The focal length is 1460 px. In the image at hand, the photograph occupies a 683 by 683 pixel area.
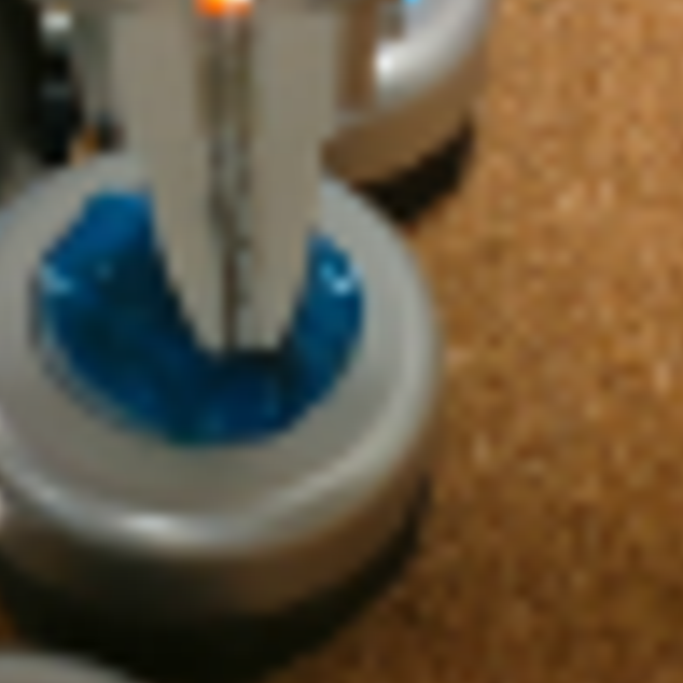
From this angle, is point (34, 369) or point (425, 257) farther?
point (425, 257)

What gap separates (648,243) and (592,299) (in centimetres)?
1.6

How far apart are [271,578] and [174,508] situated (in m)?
0.016

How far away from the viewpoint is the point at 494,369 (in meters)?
0.233

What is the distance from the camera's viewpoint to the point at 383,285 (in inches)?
7.64

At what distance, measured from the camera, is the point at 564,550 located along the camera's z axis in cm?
21.4

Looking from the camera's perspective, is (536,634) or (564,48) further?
(564,48)

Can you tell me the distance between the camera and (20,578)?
0.192 meters

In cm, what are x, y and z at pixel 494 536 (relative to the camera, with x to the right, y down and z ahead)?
(2.2, 2.8, 21.5)

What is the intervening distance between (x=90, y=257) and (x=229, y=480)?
33 mm

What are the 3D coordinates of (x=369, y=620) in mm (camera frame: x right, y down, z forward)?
(4, 39, 207)

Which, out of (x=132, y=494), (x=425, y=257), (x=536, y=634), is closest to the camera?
(x=132, y=494)

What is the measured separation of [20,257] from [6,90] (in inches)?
62.40

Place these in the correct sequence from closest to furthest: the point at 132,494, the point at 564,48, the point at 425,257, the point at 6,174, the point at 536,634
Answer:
the point at 132,494, the point at 536,634, the point at 425,257, the point at 564,48, the point at 6,174

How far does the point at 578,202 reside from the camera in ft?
0.835

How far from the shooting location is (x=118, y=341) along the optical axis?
0.177 m

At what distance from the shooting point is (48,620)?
197 millimetres

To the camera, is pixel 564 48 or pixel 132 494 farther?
pixel 564 48

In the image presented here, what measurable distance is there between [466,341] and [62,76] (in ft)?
5.410

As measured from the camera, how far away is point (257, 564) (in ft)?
0.586

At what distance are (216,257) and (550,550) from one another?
0.075 m

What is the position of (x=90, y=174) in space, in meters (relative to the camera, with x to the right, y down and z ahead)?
(-0.034, -0.023, 0.199)

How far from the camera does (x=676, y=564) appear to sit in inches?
8.40
